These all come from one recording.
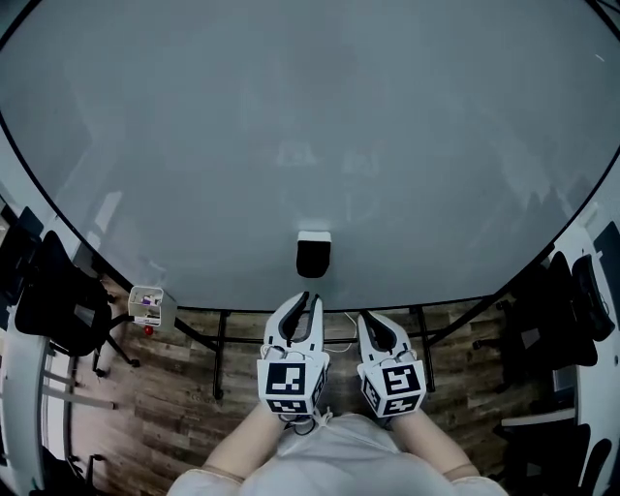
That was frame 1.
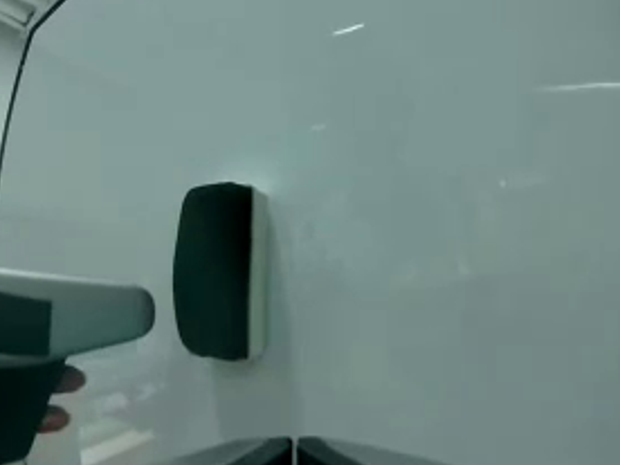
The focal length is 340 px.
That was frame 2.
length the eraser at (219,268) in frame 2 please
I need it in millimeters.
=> Lengthwise, the eraser at (219,268) in frame 2 comes in at around 110 millimeters.
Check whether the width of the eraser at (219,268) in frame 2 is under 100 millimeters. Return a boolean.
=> True
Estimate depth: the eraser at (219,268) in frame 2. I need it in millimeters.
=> The eraser at (219,268) in frame 2 lies at roughly 203 millimeters from the camera.
